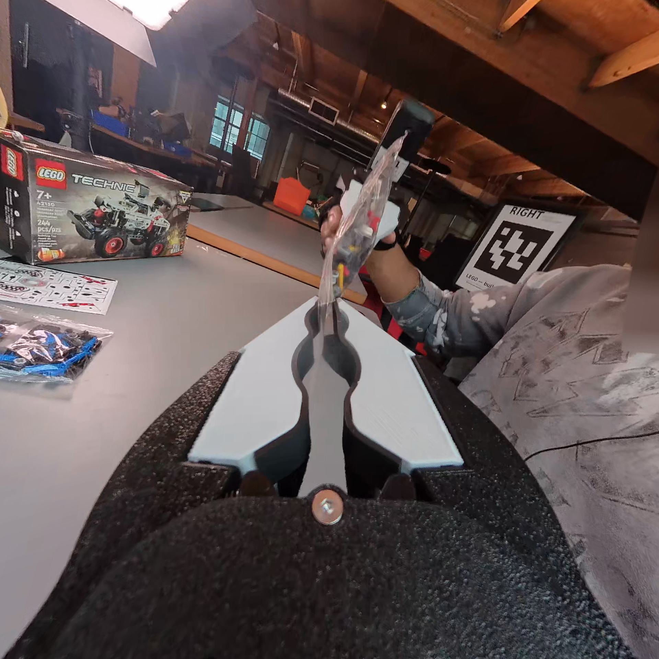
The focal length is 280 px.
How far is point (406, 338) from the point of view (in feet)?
3.534

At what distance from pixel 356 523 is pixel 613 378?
0.330 meters

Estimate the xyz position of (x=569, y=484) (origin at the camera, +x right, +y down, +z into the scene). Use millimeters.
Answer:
(207, 134, 238)

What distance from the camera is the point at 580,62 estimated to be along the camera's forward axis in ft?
10.130

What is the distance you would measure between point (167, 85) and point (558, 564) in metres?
5.358

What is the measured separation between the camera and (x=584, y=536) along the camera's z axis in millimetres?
215

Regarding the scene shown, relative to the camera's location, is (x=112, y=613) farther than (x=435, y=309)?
No

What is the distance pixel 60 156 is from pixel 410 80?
13.895ft

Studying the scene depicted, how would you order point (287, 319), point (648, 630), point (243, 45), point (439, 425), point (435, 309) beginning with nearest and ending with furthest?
point (439, 425), point (287, 319), point (648, 630), point (435, 309), point (243, 45)

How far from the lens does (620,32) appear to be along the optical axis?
8.969 feet

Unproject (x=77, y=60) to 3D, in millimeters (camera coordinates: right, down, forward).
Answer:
(-473, -505, 519)

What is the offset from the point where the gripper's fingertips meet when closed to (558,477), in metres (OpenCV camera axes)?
(0.204, 0.147, 0.094)

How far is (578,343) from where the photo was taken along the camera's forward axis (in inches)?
11.86

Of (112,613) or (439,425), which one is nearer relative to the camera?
(112,613)

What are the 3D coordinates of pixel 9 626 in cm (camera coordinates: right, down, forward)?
(-14.8, 13.7, 12.8)

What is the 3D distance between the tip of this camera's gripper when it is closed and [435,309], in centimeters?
40.0

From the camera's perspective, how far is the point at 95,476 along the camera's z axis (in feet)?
0.630

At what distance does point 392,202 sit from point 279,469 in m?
0.323

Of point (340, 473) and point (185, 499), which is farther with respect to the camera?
point (340, 473)

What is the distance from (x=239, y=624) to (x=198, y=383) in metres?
0.059

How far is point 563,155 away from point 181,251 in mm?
4910

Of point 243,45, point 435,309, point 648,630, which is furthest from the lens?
point 243,45

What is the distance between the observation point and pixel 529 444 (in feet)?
0.920

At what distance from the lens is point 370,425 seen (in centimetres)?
7.2

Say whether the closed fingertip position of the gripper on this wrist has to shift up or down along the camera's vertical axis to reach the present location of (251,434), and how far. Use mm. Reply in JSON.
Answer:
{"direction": "down", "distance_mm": 41}

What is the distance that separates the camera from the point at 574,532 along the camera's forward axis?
0.220m

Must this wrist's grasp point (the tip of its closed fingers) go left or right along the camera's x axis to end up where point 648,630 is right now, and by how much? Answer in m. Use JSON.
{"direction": "right", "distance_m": 0.199}
